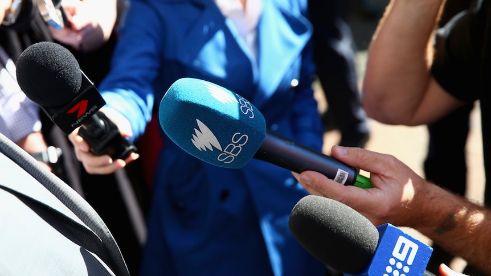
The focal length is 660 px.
Question: I want the one farther from the camera, pixel <461, 47> or the microphone grip at <306, 160>.
Answer: Pixel <461, 47> is deeper.

Question: I want the one farther from the camera, pixel <238, 24> or the black foam microphone windscreen at <334, 233>.
Answer: Pixel <238, 24> is deeper.

Question: I want the one farther from the camera, pixel <158, 231> or the microphone at <237, 132>.
Answer: Pixel <158, 231> is deeper.

Question: I want the one farther from the camera, the black microphone body at <69, 97> or pixel <242, 50>.
Answer: Pixel <242, 50> is deeper.

Question: What distance is there between the black foam microphone windscreen at <334, 233> and the microphone grip at <306, 160>?
Answer: Approximately 122 mm.

Question: How far are the black microphone body at <69, 97> and the microphone at <237, 132> from each other?
Answer: I get 212 mm.

Question: If you stretched a string from pixel <158, 231> straight to pixel <242, 50>, how long would it be?
Answer: Somewhere around 353 mm.

